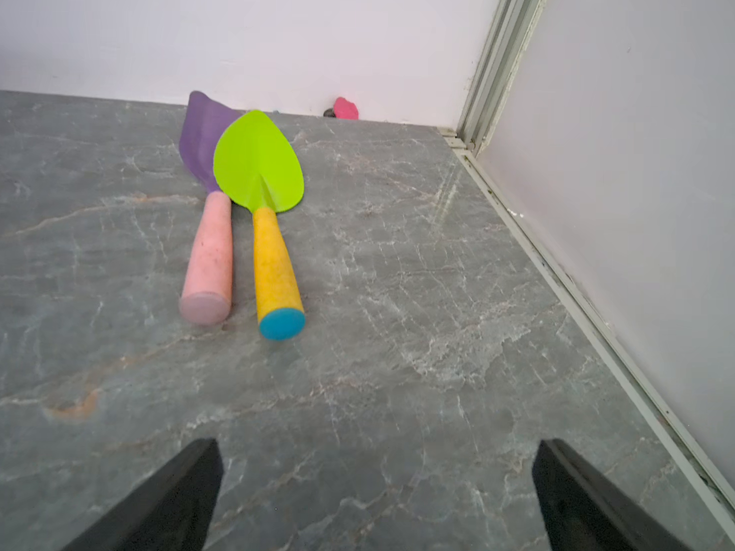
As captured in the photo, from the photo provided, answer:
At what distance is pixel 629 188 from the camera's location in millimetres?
279

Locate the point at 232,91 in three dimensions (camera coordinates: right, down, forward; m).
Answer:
(-0.154, -0.197, 0.385)

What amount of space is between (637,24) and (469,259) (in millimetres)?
233

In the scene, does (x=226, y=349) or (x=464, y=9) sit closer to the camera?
(x=226, y=349)

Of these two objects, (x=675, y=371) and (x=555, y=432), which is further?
(x=675, y=371)

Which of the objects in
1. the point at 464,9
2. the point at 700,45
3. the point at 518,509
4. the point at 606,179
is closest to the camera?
the point at 518,509

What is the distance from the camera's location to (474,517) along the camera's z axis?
157 millimetres

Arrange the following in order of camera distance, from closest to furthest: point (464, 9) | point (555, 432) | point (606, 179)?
1. point (555, 432)
2. point (606, 179)
3. point (464, 9)

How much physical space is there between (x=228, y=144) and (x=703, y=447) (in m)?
0.400

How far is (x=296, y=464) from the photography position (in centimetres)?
15.8

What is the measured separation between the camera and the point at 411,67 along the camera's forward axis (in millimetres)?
401

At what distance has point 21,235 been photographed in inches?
8.42

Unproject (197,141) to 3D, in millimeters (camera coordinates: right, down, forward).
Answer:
(-140, -103, 280)

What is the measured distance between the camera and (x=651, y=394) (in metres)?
0.230

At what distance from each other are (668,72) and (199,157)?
373 millimetres

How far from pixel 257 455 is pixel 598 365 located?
0.225 m

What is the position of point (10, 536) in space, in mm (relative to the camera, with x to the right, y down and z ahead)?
(-131, 89, 128)

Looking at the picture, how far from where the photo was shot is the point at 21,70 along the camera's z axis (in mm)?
328

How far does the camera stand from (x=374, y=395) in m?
0.186

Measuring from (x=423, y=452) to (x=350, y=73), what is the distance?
0.378 m

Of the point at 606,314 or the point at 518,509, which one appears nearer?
the point at 518,509

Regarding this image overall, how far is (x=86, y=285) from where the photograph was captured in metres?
0.199

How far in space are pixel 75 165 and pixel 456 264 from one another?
308 mm
